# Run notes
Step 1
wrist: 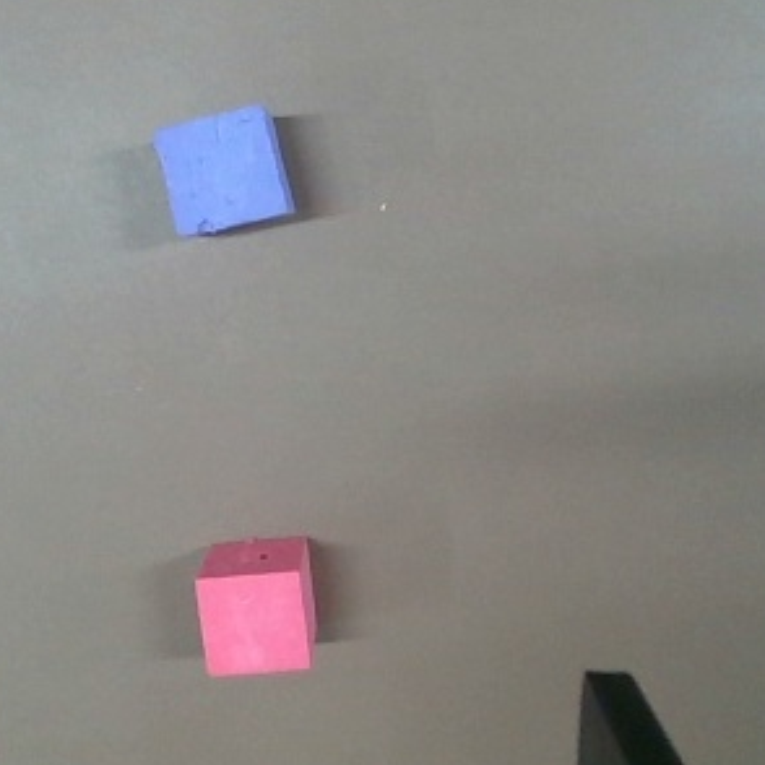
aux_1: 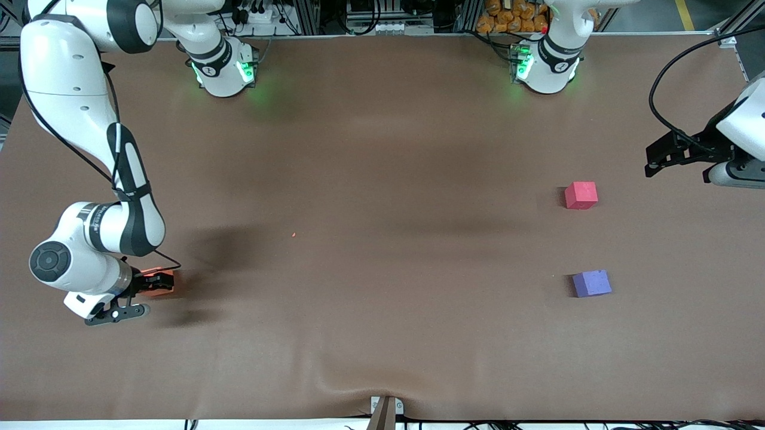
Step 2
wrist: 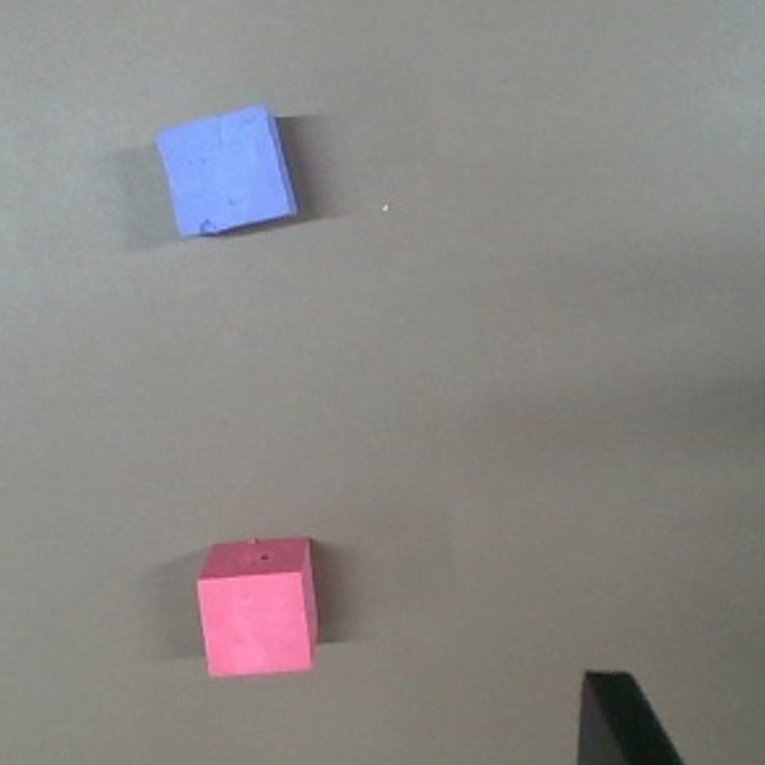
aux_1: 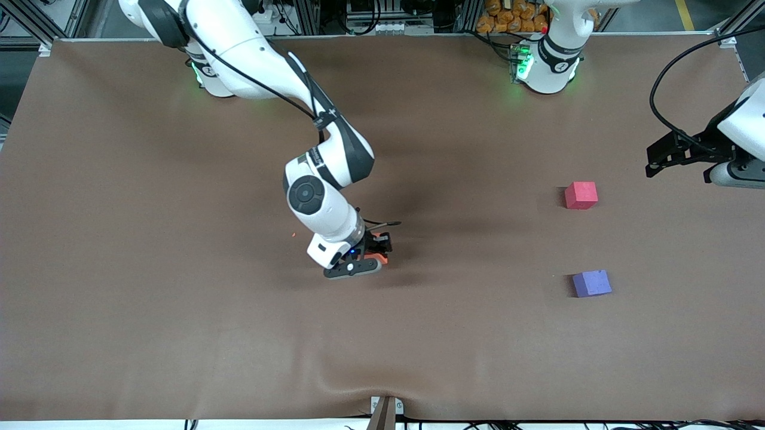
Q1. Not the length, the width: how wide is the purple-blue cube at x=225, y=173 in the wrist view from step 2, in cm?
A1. To fit around the purple-blue cube at x=225, y=173 in the wrist view from step 2, the fingers should spread 6.7cm.

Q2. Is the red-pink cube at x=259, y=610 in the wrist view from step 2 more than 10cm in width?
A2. No.

